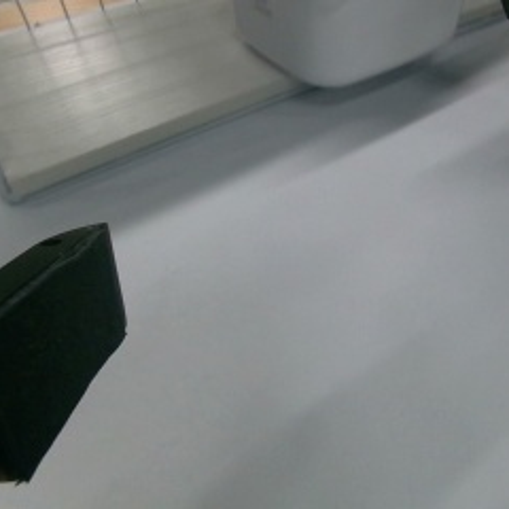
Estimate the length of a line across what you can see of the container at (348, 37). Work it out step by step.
Physical size: about 11.9 cm
Edges: (244, 43), (444, 43)
Apparent size = 444 - 244 = 200 px
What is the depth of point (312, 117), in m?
0.266
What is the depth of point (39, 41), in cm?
29.5
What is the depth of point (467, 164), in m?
0.240
